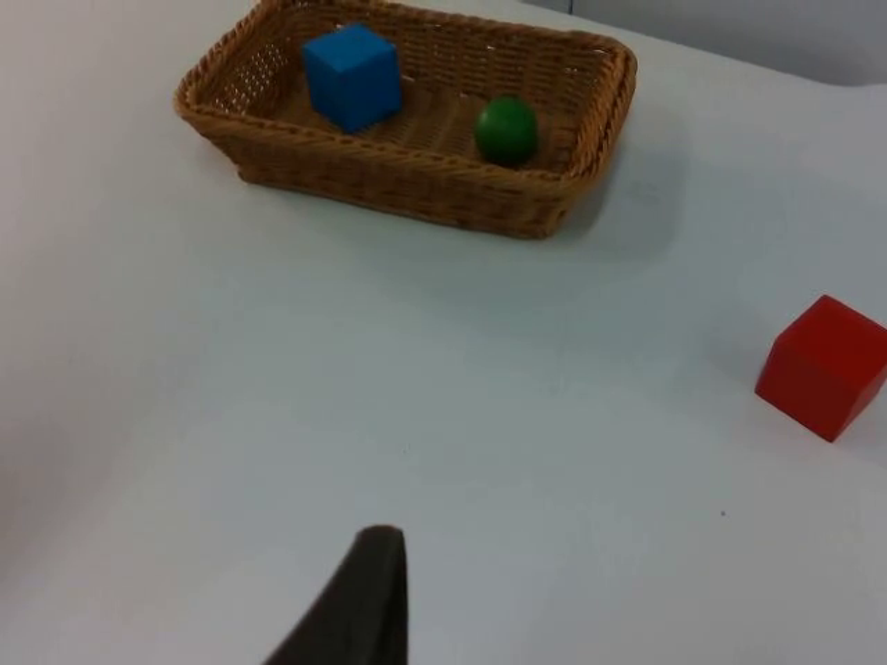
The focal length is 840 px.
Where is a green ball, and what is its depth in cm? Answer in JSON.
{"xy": [506, 130], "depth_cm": 57.9}
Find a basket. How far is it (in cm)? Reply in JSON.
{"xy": [413, 165], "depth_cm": 52.5}
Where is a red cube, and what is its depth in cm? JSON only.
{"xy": [823, 373], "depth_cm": 43.7}
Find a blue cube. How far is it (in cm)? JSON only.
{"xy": [352, 69], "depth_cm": 59.9}
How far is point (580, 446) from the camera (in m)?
0.463
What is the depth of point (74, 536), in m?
0.433
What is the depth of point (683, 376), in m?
0.494
